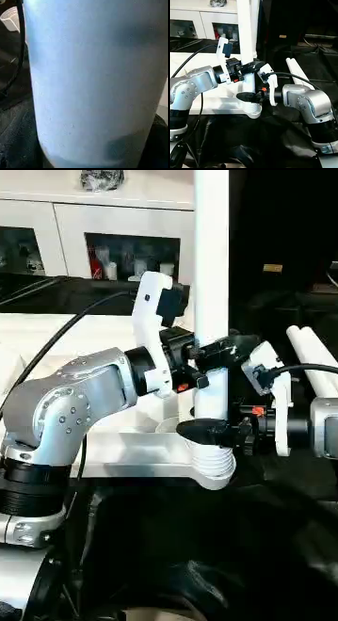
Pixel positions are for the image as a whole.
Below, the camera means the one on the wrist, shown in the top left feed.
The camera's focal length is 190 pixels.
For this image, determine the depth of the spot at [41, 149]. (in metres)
~0.072 metres

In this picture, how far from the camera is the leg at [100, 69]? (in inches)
~1.9 inches

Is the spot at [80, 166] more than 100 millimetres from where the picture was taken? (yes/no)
No

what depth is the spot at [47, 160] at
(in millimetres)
~70 millimetres

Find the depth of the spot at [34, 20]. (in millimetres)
~50 millimetres

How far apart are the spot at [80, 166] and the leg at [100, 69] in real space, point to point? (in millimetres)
~36 millimetres

